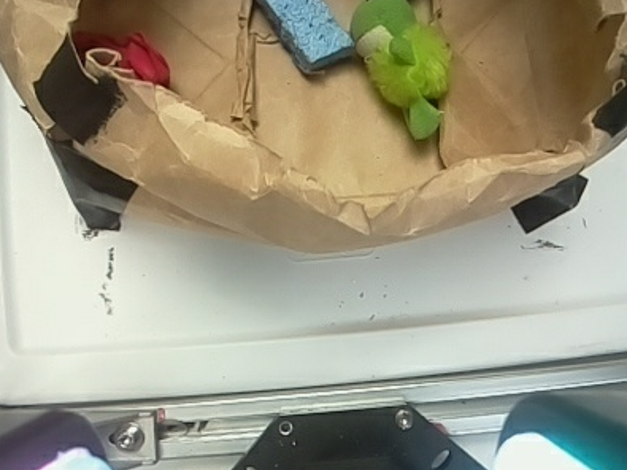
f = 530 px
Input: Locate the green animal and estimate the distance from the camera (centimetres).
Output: 405,53, 25.2 cm
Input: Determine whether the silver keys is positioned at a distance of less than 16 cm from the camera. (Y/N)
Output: I can't find the silver keys in this picture.
